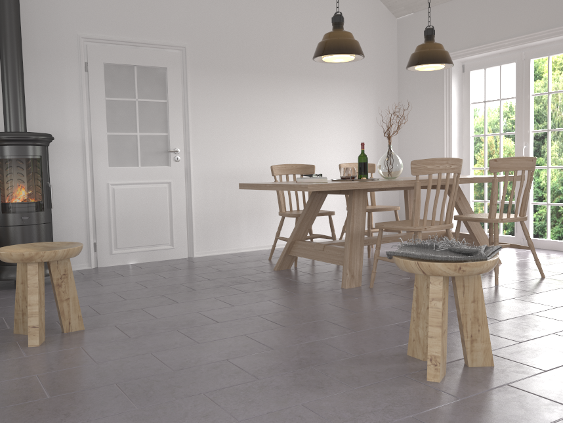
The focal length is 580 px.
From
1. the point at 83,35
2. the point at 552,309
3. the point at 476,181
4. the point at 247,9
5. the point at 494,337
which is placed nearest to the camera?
the point at 494,337

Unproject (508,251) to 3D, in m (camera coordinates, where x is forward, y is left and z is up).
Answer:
(5.63, -2.20, -0.39)

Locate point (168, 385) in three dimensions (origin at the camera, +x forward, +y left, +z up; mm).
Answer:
(2331, 453, -698)

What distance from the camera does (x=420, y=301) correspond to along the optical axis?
100 inches

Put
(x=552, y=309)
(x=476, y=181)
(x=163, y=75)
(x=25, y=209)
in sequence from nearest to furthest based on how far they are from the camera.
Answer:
1. (x=552, y=309)
2. (x=25, y=209)
3. (x=476, y=181)
4. (x=163, y=75)

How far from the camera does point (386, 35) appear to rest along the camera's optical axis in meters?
6.98

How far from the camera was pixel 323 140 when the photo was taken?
21.6ft

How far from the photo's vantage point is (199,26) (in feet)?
18.8

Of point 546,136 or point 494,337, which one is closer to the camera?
point 494,337

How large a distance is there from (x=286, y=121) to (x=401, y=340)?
151 inches

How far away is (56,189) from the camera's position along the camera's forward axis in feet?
16.7

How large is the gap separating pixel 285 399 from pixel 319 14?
5.19 meters

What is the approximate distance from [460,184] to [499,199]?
0.53m

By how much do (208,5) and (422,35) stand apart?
8.30 feet

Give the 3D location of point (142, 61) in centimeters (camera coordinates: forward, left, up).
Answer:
(545, 130, 140)

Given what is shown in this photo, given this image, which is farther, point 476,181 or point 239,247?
point 239,247

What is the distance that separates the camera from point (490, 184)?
6290mm

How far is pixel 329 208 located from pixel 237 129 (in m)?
1.46

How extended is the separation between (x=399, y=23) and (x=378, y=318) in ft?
15.7

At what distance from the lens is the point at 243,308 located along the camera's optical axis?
361 cm

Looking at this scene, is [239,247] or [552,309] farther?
[239,247]

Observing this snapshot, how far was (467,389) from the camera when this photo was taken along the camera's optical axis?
87.0 inches

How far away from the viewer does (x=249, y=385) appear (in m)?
2.32
